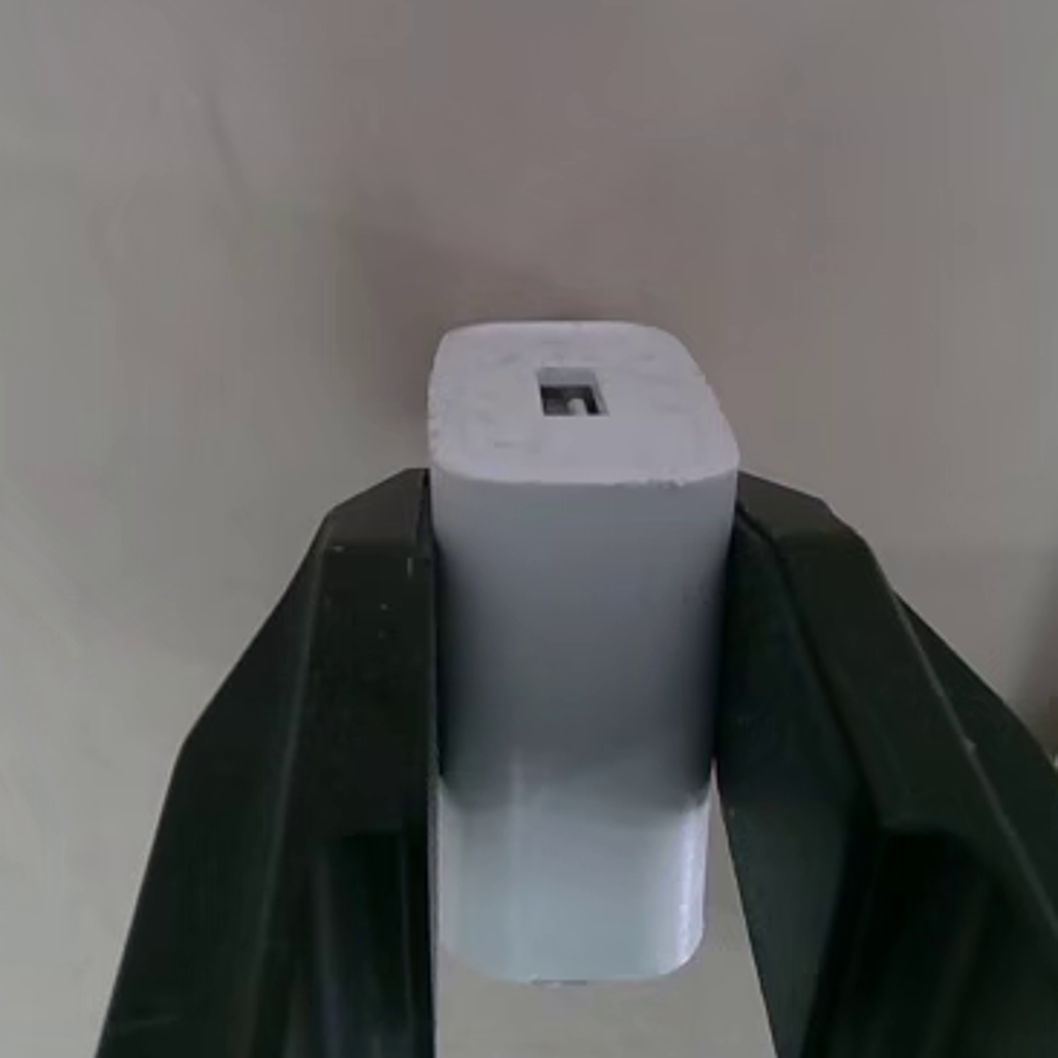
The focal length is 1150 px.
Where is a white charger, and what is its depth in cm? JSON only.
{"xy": [576, 596], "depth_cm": 8.0}
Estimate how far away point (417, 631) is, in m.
0.070
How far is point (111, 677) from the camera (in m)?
0.123
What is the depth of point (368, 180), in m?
0.100
